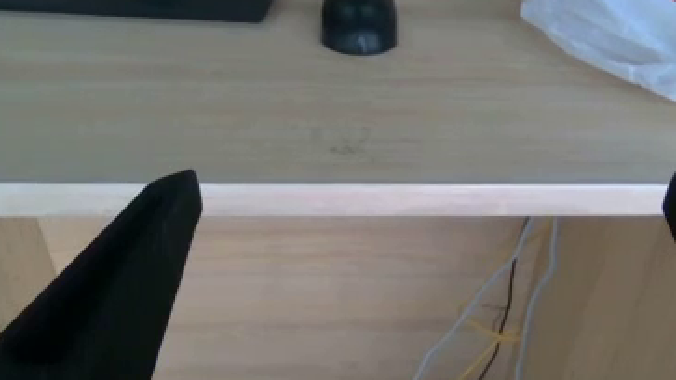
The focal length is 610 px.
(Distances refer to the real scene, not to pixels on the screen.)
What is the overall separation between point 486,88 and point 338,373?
82.8cm

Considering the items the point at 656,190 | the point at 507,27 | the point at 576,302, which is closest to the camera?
the point at 656,190

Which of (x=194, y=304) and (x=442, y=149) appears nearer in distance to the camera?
(x=442, y=149)

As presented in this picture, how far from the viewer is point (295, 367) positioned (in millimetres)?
1075

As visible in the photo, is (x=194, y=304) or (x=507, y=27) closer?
(x=507, y=27)

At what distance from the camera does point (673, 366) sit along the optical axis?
558 mm

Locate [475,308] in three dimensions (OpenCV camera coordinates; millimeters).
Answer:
(225, 190, 956)

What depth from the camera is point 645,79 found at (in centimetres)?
34.4

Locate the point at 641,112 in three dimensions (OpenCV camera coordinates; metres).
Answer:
(0.175, -0.044, 0.337)

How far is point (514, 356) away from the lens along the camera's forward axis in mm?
990

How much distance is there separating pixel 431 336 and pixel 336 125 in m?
0.771

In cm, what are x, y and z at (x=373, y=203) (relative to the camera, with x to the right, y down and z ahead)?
(1.8, 0.7, 27.5)

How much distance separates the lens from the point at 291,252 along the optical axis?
90.7 centimetres

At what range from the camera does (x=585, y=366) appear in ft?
2.442

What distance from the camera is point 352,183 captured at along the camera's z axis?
27.5cm

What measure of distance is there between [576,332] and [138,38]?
63.2 cm

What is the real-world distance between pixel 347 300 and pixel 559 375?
338mm

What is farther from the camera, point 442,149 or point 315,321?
point 315,321

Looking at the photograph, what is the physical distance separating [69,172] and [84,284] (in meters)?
0.202

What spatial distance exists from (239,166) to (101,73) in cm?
13.7

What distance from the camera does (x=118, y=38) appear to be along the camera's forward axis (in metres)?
0.415

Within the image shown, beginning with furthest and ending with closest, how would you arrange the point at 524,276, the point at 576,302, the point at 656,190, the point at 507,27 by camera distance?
1. the point at 524,276
2. the point at 576,302
3. the point at 507,27
4. the point at 656,190

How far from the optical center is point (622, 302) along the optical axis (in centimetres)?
64.9
